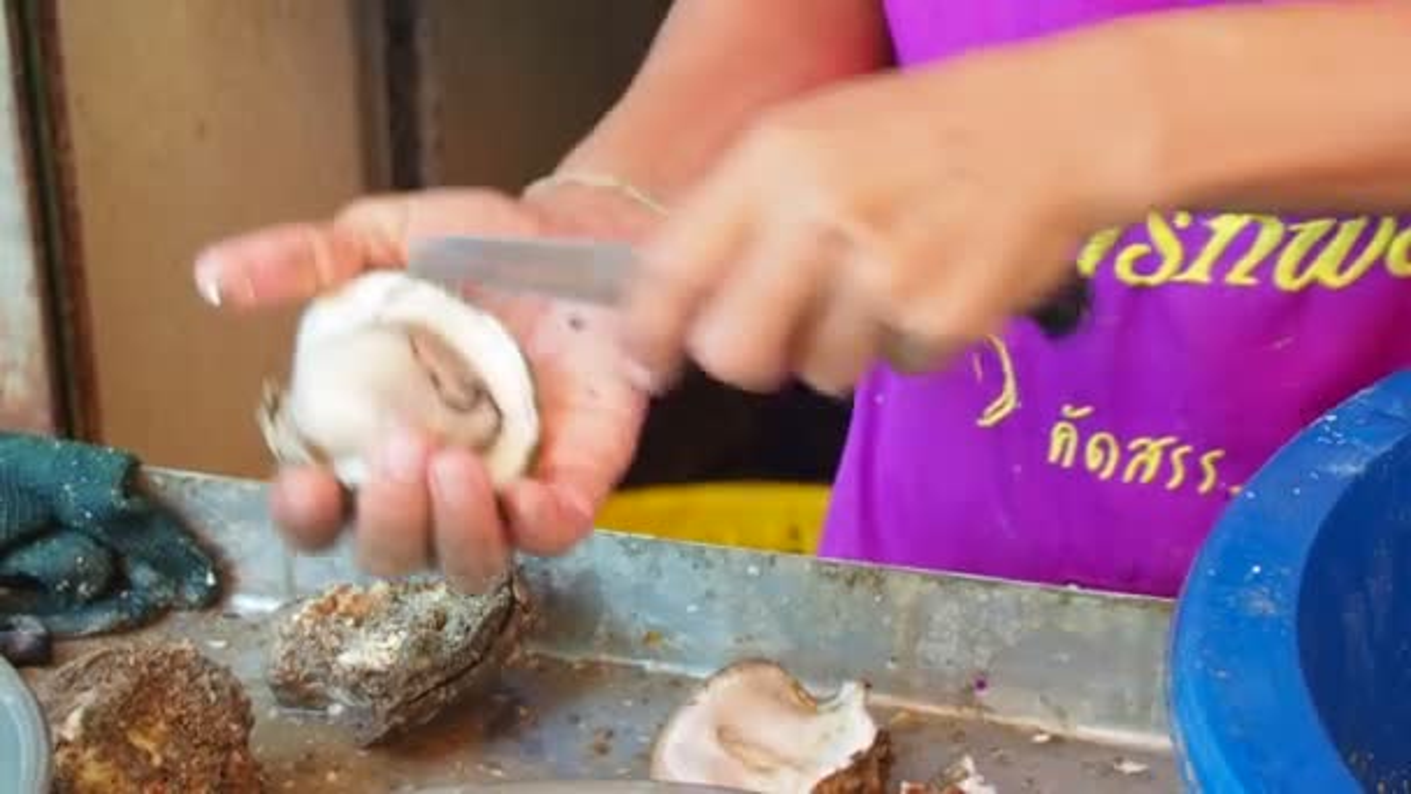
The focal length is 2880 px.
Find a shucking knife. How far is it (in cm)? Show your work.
Location: (611, 272)
Edges: (411, 258), (1084, 309)
Apparent span = sqrt((1084 - 411)**2 + (309 - 258)**2) = 675 px
Physical span ~ 20.5 cm
Depth = focal length * physical span / apparent span = 2880 * 20.5 / 675 = 87.5 cm
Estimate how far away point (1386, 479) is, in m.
0.838
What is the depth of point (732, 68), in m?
1.105
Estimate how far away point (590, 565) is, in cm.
113.9
